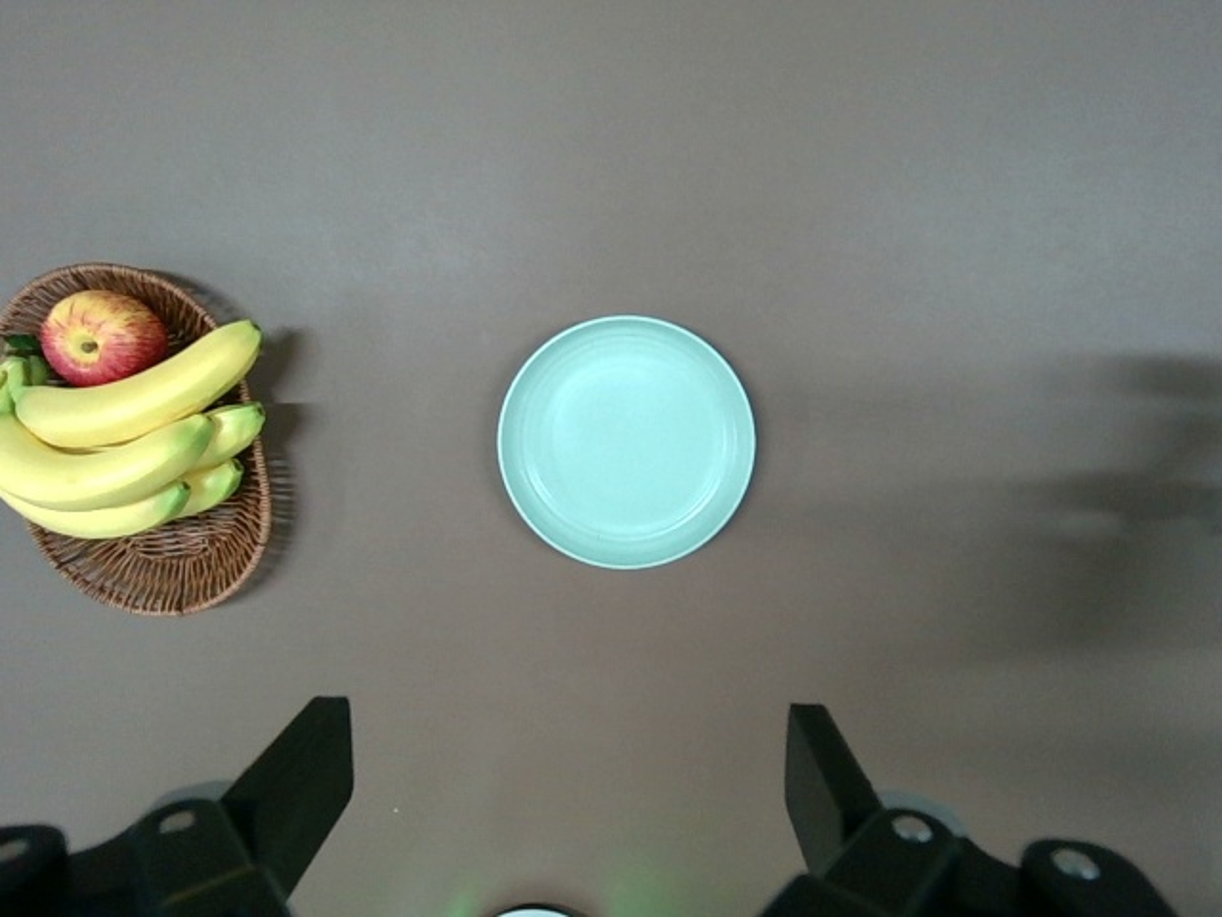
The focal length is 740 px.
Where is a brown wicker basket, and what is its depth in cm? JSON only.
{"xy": [180, 568], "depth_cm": 61.6}
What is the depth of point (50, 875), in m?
0.10
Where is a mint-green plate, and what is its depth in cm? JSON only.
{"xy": [625, 438], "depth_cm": 59.3}
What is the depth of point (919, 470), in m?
0.60
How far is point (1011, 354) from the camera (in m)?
0.58
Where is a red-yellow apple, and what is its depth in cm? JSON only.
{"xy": [100, 335], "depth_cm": 51.8}
